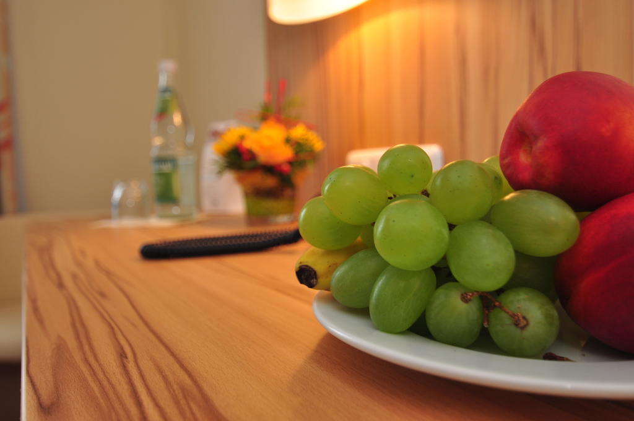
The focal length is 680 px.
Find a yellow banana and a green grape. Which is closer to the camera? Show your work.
Yellow banana: at (322, 264), depth: about 25.7 cm
Green grape: at (535, 222), depth: about 21.9 cm
Depths: 21.9 < 25.7
Closer: green grape
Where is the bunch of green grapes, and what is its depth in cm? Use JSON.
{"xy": [445, 249], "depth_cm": 22.3}
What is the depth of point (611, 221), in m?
0.217
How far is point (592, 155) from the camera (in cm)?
22.8
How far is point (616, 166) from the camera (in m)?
0.228
